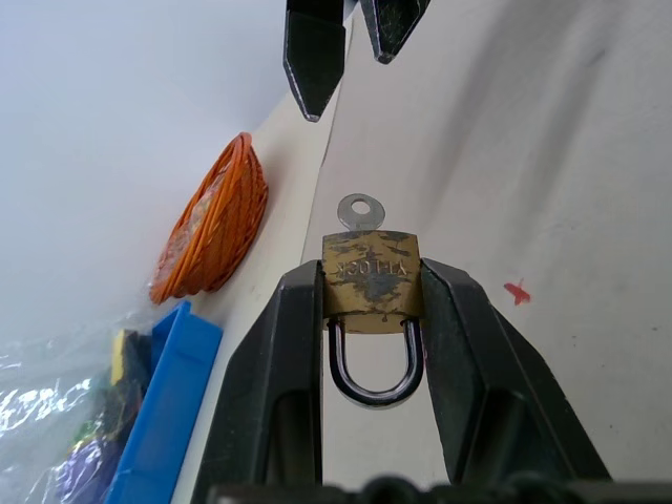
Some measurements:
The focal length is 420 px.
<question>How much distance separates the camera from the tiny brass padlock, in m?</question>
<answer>0.088 m</answer>
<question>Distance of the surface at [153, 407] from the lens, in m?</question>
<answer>0.403 m</answer>
